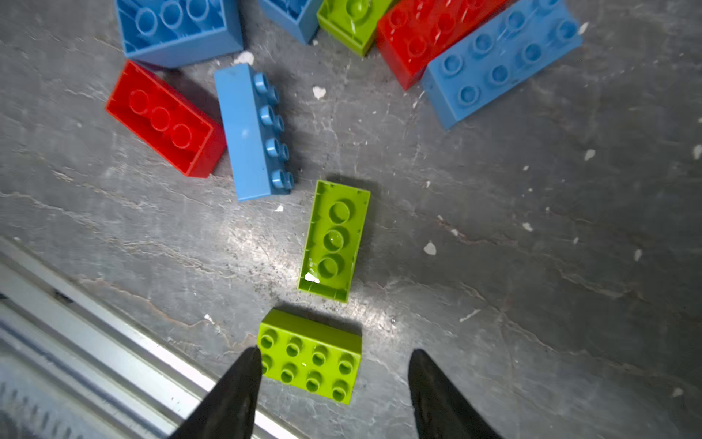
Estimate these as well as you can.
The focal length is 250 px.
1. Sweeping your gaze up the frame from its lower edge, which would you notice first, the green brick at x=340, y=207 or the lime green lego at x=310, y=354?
the lime green lego
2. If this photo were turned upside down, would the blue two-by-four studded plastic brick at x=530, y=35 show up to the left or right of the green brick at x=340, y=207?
left
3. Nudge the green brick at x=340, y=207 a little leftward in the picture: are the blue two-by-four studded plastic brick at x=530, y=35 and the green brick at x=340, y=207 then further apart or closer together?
further apart
